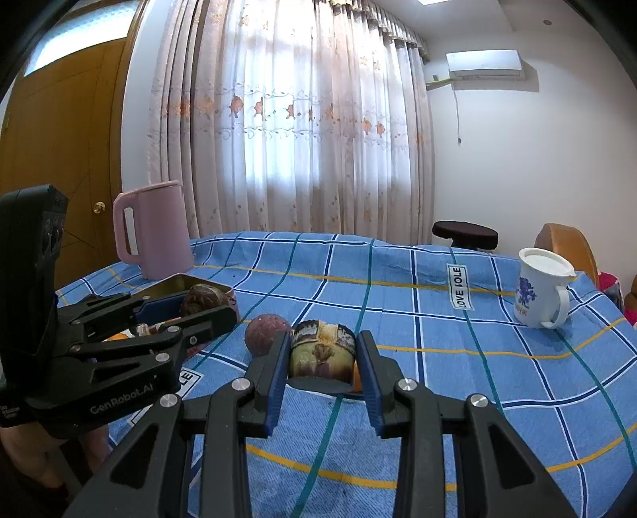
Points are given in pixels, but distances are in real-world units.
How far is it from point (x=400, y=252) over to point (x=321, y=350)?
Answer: ~34.8 cm
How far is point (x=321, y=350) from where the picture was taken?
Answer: ~10.5 cm
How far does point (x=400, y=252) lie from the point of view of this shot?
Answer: ~41.6 cm
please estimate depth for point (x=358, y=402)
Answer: ~19.3 cm
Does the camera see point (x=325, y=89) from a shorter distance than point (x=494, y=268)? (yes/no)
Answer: no
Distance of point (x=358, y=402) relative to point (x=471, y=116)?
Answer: ~269.7 cm
